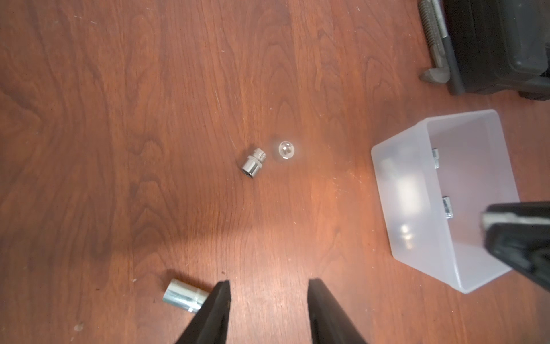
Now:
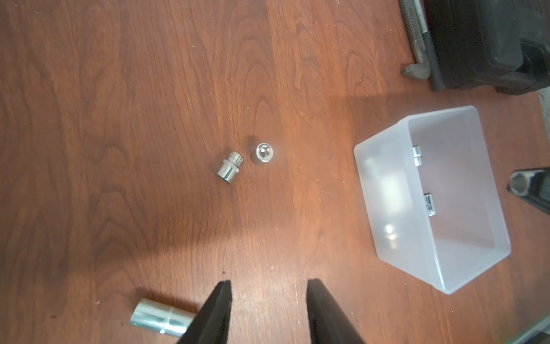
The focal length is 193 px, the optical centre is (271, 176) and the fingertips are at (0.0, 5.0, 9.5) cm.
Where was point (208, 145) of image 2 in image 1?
[234, 142]
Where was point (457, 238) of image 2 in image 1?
[475, 242]
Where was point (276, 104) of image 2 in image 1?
[297, 105]
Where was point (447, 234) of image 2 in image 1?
[464, 238]
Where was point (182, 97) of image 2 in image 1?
[212, 97]
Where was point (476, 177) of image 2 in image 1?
[496, 182]
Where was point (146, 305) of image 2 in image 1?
[176, 285]
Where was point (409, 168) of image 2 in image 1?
[427, 170]
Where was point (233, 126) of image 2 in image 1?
[257, 125]
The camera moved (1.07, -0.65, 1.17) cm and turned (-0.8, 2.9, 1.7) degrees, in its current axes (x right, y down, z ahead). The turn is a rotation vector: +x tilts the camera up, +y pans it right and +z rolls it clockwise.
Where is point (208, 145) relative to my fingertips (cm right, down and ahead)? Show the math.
In image 1: (234, 142)
Lens distortion: small
With the camera's turn undone = (234, 142) rotated by (0.8, -2.9, -1.7) degrees = (223, 140)
Parallax in x = 223 - 208 = 15 px
Pixels from centre = 223 - 271 = -48 px
Depth = (focal length · move right - pixels from centre · move ahead) / parallax = (193 · 1.07 - (-48) · 1.17) / 15 = (206.51 - (-56.16)) / 15 = 262.67 / 15 = 17.5 cm
Right of the camera ≈ -5.7 cm
Down from the camera ≈ -2.6 cm
Offset = (right, down, depth) - fingertips = (-5.7, -2.6, 17.5) - (0.0, 5.0, 9.5) = (-5.7, -7.6, 8.0) cm
Would the fingertips close on that exact spot? no
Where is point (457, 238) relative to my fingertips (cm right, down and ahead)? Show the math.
In image 1: (475, 242)
Lens distortion: small
With the camera's turn undone = (475, 242) rotated by (0.8, -2.9, -1.7) degrees = (456, 230)
Parallax in y = 230 - 238 = -8 px, too small to triangulate
Estimated depth ≈ 22.6 cm
Right of the camera ≈ 21.9 cm
Down from the camera ≈ 6.8 cm
Offset = (right, down, depth) - fingertips = (21.9, 6.8, 22.6) - (0.0, 5.0, 9.5) = (21.9, 1.8, 13.1) cm
Would the fingertips close on that exact spot? no
